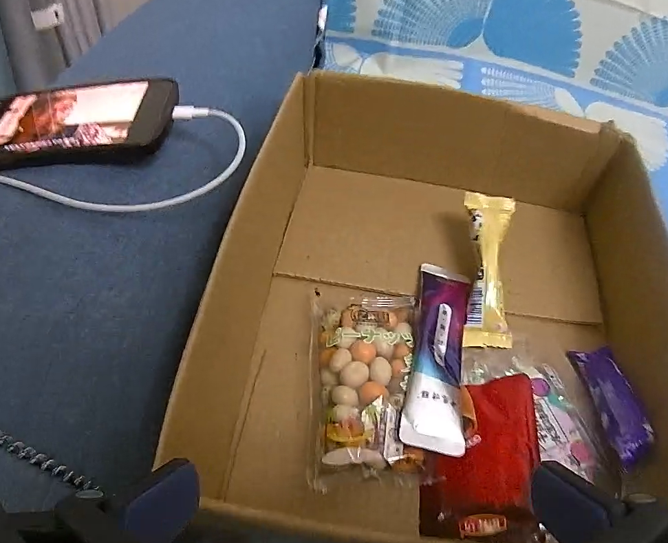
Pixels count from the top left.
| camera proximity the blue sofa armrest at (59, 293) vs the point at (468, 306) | the blue sofa armrest at (59, 293) |
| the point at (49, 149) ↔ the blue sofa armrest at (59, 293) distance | 96 millimetres |
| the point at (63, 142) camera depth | 270 millimetres |
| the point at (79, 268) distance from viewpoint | 242 millimetres |
